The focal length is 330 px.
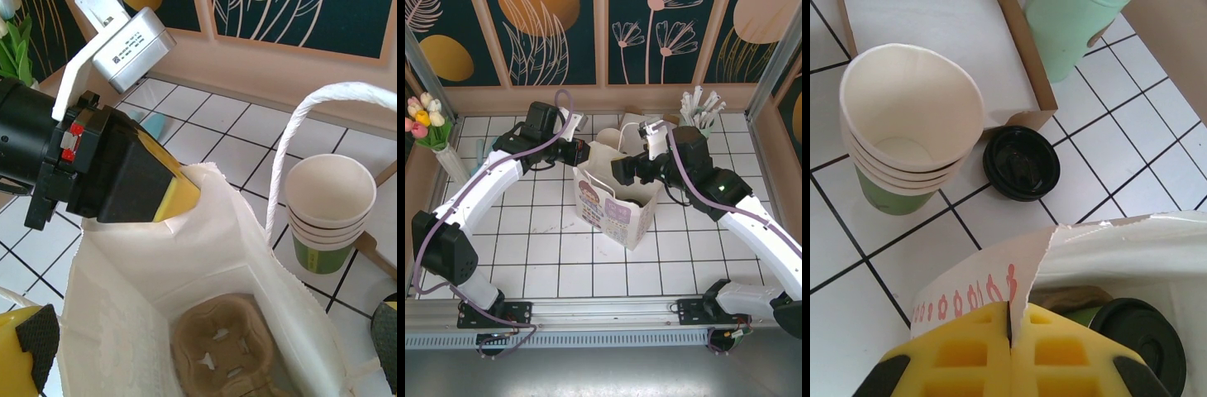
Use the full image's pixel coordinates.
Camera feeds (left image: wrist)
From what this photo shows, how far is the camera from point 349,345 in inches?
14.64

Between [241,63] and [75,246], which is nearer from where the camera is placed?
[75,246]

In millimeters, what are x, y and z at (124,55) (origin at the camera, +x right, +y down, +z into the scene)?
(-40, -77, 177)

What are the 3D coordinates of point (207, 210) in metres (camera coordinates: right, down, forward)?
(0.007, 0.009, 0.246)

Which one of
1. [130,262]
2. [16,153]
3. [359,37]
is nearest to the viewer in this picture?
[16,153]

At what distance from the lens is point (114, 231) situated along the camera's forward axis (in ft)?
0.75

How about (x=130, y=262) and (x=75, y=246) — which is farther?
(x=75, y=246)

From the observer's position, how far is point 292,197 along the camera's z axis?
0.33 m

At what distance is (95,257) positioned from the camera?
22.5 centimetres

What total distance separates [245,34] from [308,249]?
440 mm

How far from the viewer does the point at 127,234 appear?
0.768 feet

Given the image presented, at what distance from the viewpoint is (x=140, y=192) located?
208mm

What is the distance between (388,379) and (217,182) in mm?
165

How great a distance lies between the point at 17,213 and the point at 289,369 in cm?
55.8

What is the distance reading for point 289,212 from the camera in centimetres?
34.6

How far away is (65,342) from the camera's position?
0.17 metres

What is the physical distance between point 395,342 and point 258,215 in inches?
16.88

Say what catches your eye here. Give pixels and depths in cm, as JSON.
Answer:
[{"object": "brown cardboard carrier", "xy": [228, 347], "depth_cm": 39.0}]
